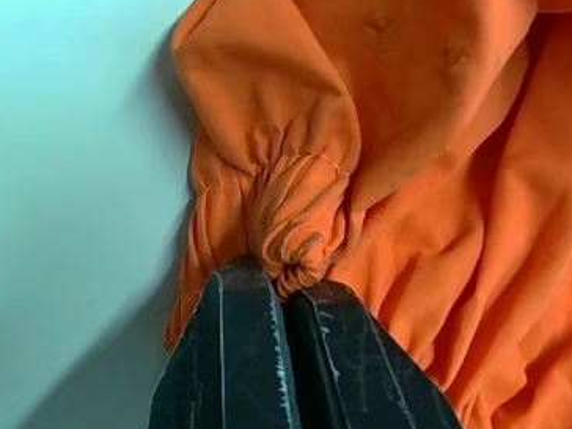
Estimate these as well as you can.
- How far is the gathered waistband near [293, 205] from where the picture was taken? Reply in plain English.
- It's about 9.3 cm away.
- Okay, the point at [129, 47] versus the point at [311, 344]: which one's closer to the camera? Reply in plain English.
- Pretty sure it's the point at [311, 344].
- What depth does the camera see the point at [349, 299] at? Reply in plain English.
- 8.5 cm, roughly.
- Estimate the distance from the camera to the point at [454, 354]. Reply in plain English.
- Roughly 10.5 cm from the viewpoint.
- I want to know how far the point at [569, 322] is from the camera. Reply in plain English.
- Somewhere near 11.6 cm.
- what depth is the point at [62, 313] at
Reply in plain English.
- The camera is 10.3 cm from the point at [62, 313].
